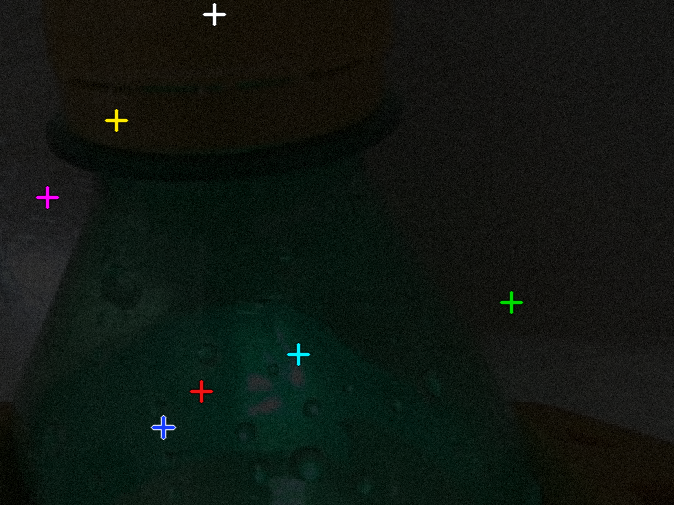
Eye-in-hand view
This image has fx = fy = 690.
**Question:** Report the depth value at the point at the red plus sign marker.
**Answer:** 6.4 centimeters.

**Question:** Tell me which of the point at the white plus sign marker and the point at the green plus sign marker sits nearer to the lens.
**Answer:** The point at the white plus sign marker.

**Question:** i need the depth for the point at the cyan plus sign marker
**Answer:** 6.5 centimeters.

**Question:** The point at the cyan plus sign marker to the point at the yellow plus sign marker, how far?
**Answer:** 2.7 centimeters.

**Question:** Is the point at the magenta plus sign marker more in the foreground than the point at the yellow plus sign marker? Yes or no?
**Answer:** No.

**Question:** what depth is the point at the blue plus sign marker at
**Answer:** 6.4 centimeters.

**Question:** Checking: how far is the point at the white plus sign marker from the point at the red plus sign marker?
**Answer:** 3.4 centimeters.

